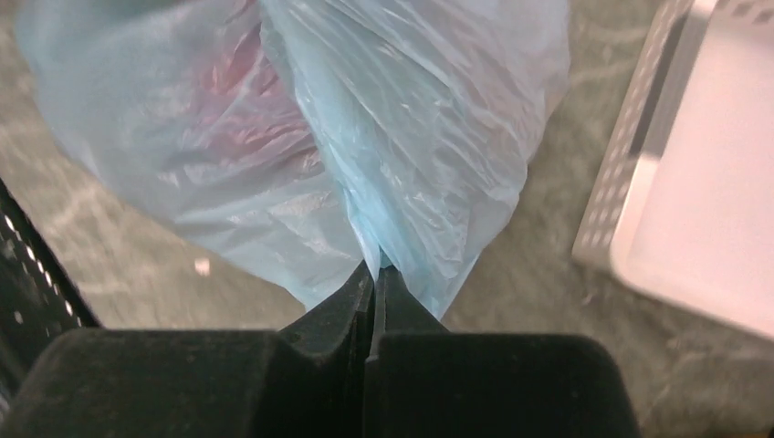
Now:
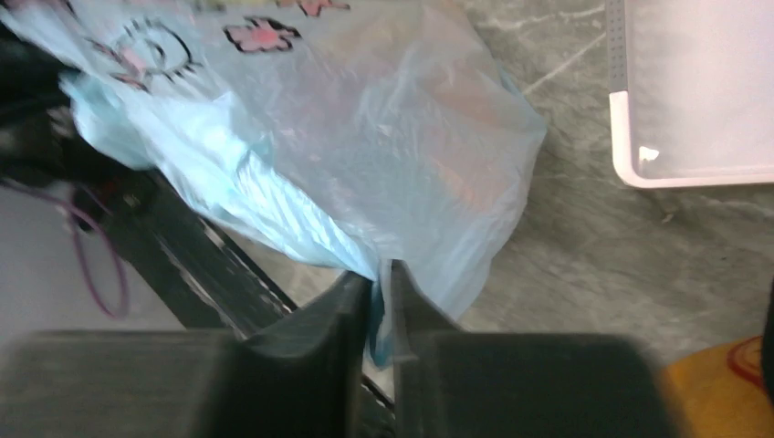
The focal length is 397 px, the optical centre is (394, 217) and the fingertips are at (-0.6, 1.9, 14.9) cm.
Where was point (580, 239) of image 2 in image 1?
[498, 293]
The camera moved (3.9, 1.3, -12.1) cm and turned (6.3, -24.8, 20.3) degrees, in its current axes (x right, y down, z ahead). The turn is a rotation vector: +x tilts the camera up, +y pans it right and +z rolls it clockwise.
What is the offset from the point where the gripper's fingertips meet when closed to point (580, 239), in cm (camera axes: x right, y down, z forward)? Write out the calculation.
Match in image 1: (498, 293)
Lens distortion: small
With the camera's turn undone = (498, 293) rotated by (-6.3, 24.8, -20.3) degrees = (762, 276)
Shift in x = 762 - 580 = 182 px
Pixels from centre = 762 - 394 = 368 px
Depth = (focal length × move right - pixels from centre × move ahead) / shift = (397 × 3.9 - 368 × (-12.1)) / 182 = (1548.3 - (-4452.8)) / 182 = 6001.1 / 182 = 33.0 cm
Right of the camera ≈ 15.6 cm
Down from the camera ≈ 1.9 cm
From the fingertips = (right, down, depth) - fingertips = (15.6, 1.9, 33.0) - (-0.6, 1.9, 14.9) = (16.2, 0.0, 18.1) cm
Would the fingertips close on that exact spot? no
